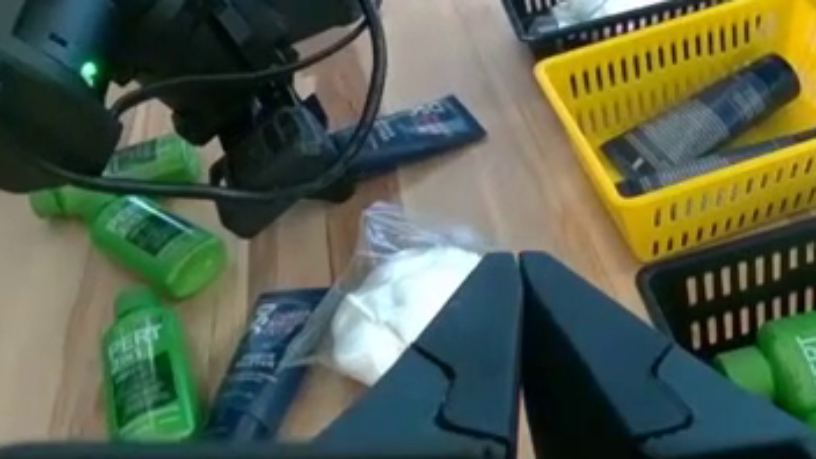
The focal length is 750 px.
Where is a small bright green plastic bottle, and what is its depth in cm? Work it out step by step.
Pixel: (144, 348)
Opposite edges: (103, 369), (189, 360)
Size in pixels = sqrt((189 - 103)^2 + (369 - 360)^2) = 86 px
Actual size ≈ 3.9 cm
Distance = focal length * actual size / size in pixels = 750 * 3.9 / 86 = 34.0 cm
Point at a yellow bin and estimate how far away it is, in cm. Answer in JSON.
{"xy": [622, 77], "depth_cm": 40.0}
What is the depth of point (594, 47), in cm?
38.8
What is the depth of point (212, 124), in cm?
34.8
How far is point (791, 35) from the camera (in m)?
0.400
